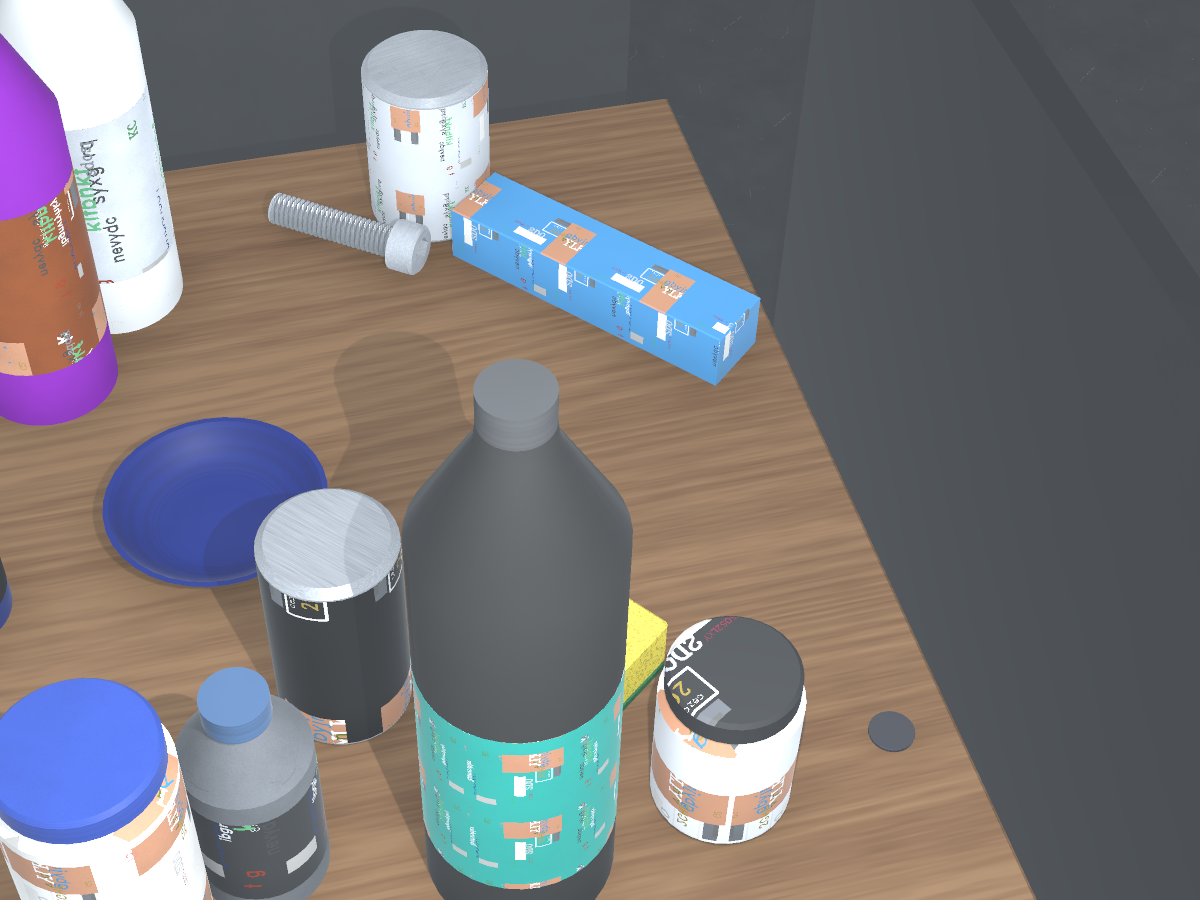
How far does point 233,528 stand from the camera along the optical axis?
1.026 meters

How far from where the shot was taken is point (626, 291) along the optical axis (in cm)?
110.8

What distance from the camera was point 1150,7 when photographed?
2467 mm

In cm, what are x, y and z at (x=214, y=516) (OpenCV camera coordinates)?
(-20.6, 3.6, 103.1)

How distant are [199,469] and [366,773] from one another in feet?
0.708

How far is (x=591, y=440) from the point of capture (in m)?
1.081

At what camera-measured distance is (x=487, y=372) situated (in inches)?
26.79

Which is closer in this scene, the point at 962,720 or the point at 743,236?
the point at 962,720

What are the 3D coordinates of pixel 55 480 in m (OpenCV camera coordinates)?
(-0.296, 0.017, 1.051)

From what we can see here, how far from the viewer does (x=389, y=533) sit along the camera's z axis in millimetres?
874

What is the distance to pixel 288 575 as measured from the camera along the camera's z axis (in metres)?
0.857

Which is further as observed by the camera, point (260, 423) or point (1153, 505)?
point (260, 423)

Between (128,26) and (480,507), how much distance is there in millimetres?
449

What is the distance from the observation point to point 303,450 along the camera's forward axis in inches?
40.99

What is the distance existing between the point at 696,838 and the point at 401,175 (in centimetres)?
45.1

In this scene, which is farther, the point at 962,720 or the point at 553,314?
the point at 962,720

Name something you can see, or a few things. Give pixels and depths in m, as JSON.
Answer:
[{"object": "can", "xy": [425, 127], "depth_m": 1.116}, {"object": "bowl", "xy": [204, 498], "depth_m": 1.040}]

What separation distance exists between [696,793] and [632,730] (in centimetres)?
8.1
